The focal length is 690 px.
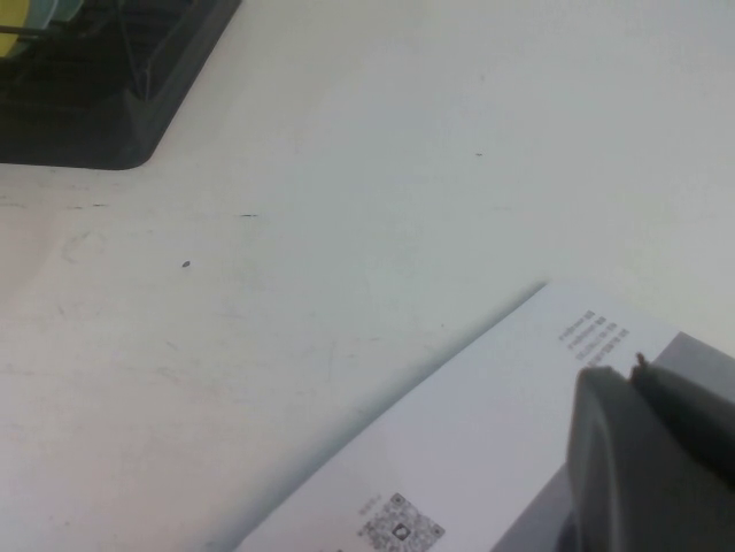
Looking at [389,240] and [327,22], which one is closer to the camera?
[389,240]

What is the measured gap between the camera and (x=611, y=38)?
1.834 feet

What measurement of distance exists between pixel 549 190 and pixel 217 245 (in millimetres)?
187

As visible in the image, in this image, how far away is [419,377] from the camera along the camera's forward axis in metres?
0.29

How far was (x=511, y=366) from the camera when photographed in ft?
0.93

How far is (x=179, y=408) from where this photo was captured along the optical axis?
274 millimetres

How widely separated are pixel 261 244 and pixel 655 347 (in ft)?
0.62

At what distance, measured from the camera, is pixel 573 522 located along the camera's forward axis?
23.0 centimetres

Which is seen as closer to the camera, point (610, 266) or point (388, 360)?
point (388, 360)

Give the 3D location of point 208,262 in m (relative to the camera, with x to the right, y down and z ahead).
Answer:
(-0.074, -0.010, 0.342)

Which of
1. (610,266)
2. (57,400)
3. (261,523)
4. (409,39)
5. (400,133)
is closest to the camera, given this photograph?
(261,523)

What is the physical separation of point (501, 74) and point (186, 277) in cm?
29.6

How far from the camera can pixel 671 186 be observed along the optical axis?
1.300 feet

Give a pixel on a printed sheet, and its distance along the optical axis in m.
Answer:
[482, 460], 0.249 m

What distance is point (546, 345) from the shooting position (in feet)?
0.96

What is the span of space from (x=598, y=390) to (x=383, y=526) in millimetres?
142

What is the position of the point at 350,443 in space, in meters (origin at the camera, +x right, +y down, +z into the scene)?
(-0.003, 0.059, 0.256)

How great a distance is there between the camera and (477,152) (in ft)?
1.39
